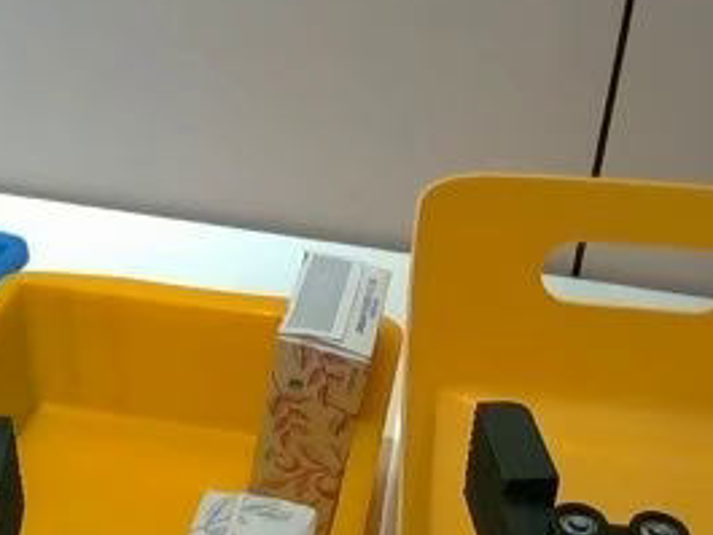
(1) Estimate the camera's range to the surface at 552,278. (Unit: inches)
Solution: 25 in
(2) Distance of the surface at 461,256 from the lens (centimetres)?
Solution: 48 cm
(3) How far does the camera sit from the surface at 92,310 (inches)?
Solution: 18 in
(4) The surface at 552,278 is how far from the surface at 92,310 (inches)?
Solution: 11 in
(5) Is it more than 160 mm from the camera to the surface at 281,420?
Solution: Yes
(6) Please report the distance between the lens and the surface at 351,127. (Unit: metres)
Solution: 0.61 m
